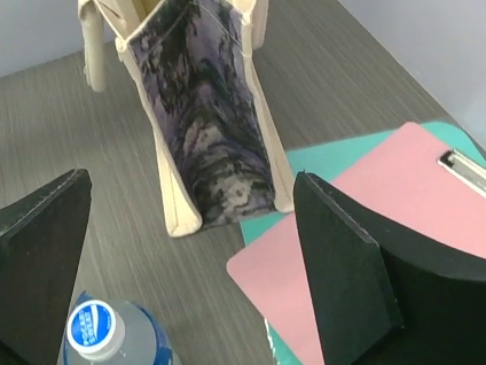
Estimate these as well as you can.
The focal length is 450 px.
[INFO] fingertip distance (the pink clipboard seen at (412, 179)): 448 millimetres.
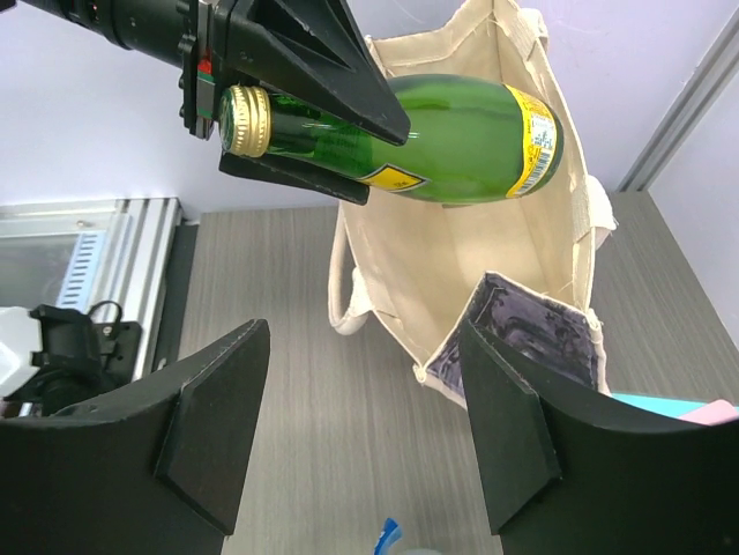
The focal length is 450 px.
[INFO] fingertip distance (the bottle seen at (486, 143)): 131 millimetres.
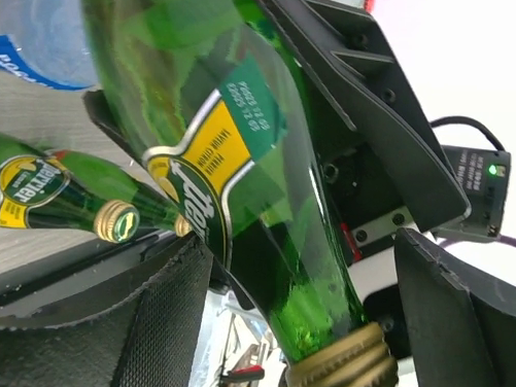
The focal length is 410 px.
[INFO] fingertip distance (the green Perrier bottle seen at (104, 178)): 292 millimetres.
